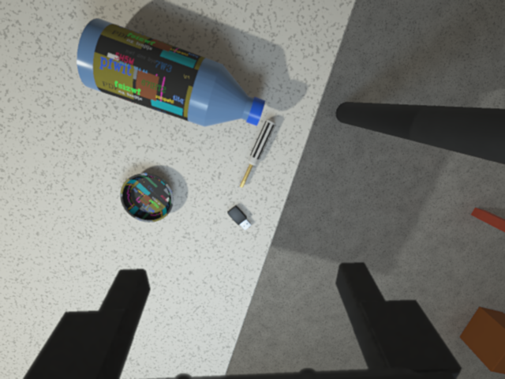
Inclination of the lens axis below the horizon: 71 deg
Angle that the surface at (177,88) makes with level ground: 5 deg
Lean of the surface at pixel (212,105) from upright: 57 deg
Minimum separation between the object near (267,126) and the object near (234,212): 29 mm
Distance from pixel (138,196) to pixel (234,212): 132 mm
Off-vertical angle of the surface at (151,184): 90 deg
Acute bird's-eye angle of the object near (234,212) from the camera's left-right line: 51 deg
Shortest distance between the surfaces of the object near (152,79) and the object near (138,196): 83 mm
